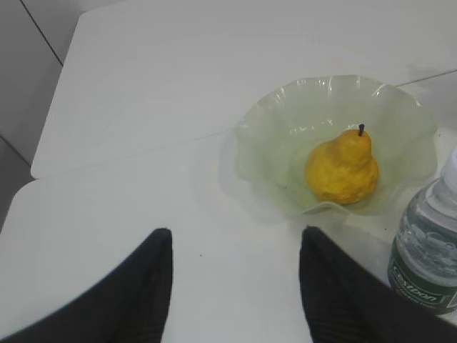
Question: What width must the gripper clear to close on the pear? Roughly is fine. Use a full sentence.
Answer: The width across the pear works out to 7 cm.

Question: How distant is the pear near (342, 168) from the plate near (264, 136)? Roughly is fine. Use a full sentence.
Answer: Taking depth into account, the plate and the pear are 13 cm apart.

